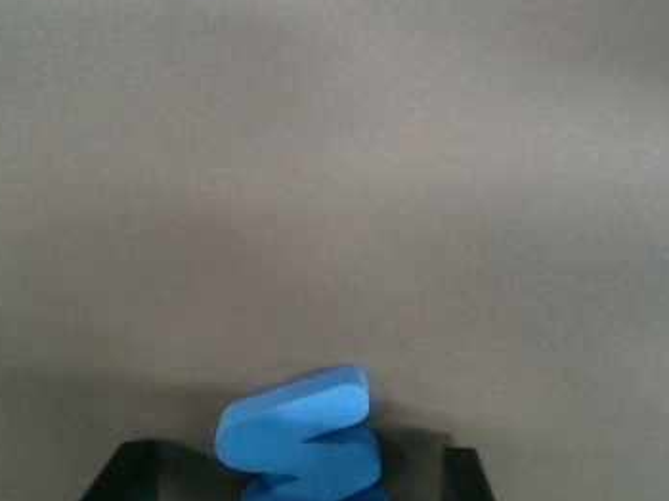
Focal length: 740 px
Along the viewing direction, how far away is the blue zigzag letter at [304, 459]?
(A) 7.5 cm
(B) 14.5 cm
B
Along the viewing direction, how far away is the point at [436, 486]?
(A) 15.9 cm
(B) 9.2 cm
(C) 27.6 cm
A
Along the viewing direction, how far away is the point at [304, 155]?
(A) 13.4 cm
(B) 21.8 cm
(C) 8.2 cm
A
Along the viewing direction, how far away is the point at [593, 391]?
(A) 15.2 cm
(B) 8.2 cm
A
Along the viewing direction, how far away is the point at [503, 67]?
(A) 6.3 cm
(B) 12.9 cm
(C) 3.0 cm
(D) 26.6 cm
B
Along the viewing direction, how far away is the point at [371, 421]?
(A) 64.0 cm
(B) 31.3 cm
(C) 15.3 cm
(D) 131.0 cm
C
